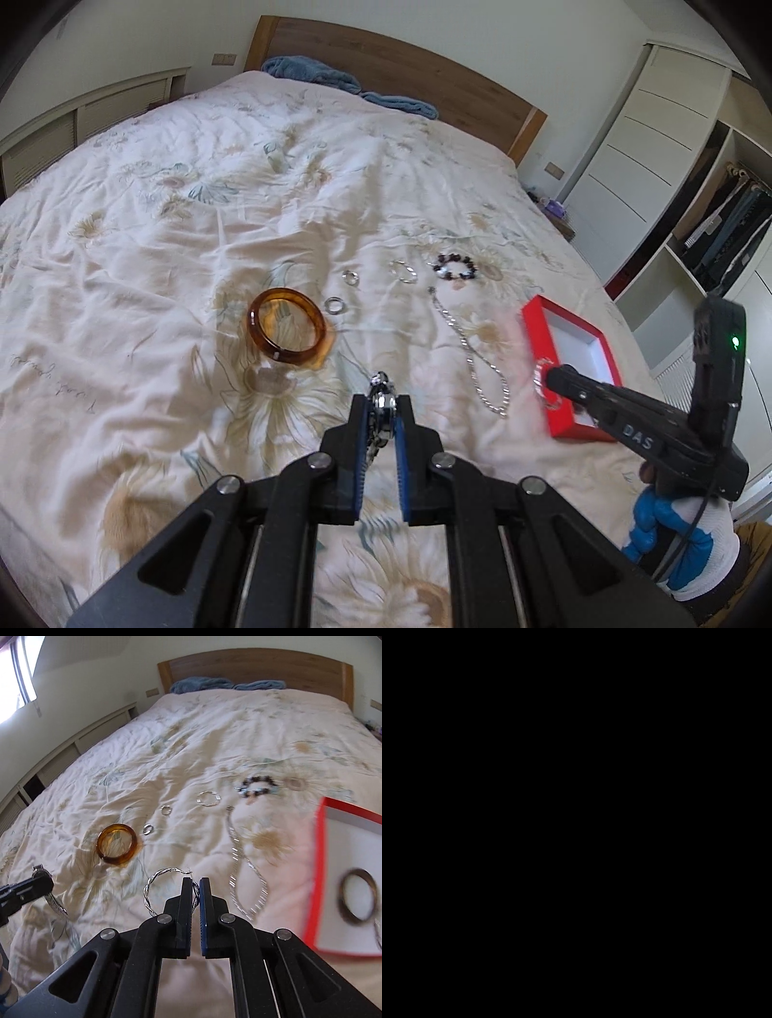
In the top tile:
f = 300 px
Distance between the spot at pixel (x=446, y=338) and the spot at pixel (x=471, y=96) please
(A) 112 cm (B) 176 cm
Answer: (B) 176 cm
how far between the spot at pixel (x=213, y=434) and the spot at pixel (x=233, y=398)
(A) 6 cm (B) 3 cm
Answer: (B) 3 cm
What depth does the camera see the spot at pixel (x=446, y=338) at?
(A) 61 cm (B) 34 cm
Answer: (B) 34 cm
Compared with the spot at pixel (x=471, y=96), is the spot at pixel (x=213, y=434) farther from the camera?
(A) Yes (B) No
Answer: (B) No
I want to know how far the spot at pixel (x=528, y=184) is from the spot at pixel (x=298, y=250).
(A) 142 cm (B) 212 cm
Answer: (B) 212 cm
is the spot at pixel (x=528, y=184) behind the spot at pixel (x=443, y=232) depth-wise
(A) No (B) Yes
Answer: (B) Yes
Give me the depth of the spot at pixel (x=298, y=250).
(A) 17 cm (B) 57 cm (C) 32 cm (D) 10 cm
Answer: (C) 32 cm
